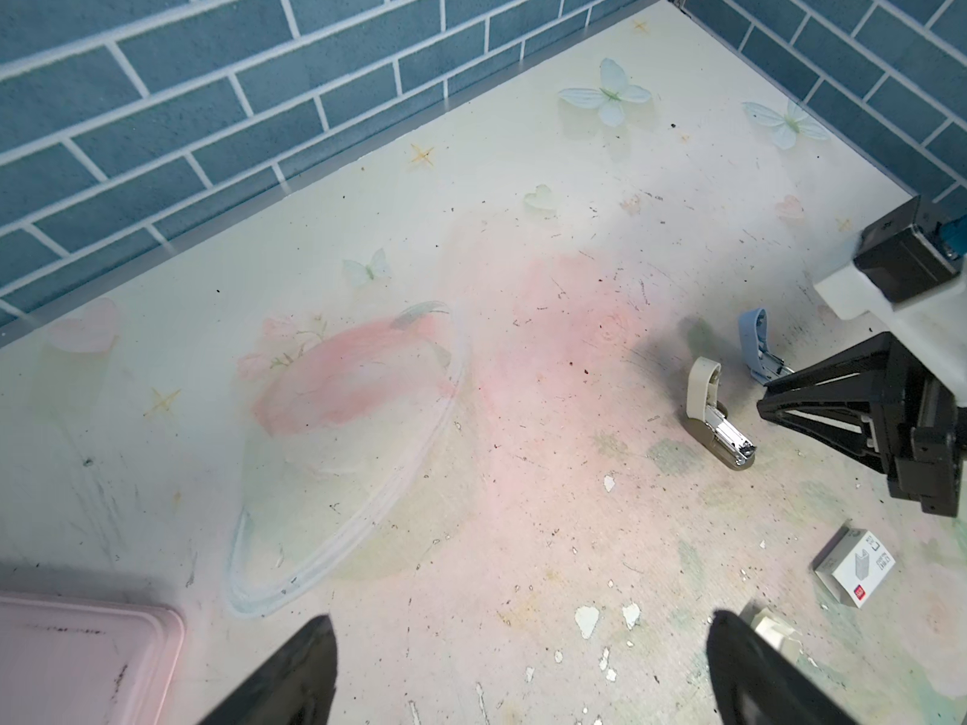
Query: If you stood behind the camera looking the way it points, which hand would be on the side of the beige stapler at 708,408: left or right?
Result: right
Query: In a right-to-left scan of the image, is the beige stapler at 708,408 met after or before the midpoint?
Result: before
